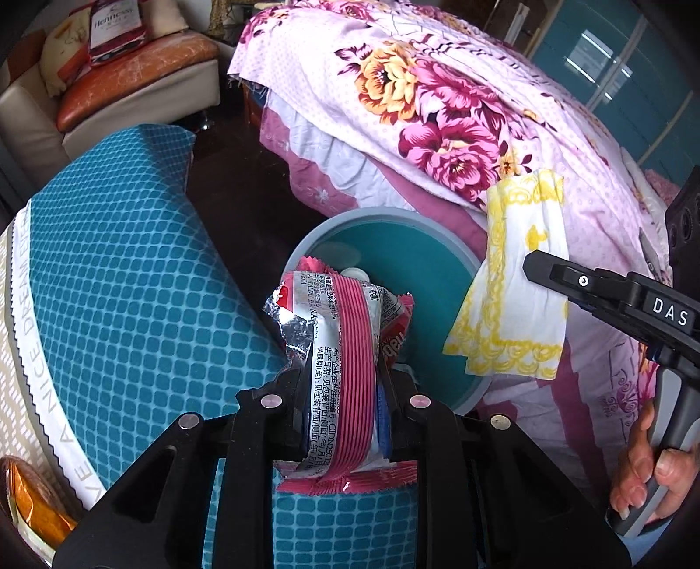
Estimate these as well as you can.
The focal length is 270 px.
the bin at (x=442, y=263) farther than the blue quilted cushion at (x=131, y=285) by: 7 in
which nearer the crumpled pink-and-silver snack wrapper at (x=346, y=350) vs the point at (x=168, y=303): the crumpled pink-and-silver snack wrapper at (x=346, y=350)
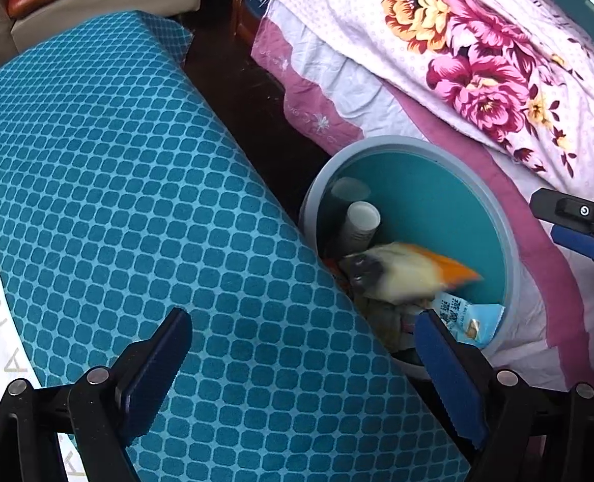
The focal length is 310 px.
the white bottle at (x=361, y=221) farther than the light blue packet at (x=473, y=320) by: 5 in
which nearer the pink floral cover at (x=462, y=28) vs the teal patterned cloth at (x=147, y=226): the teal patterned cloth
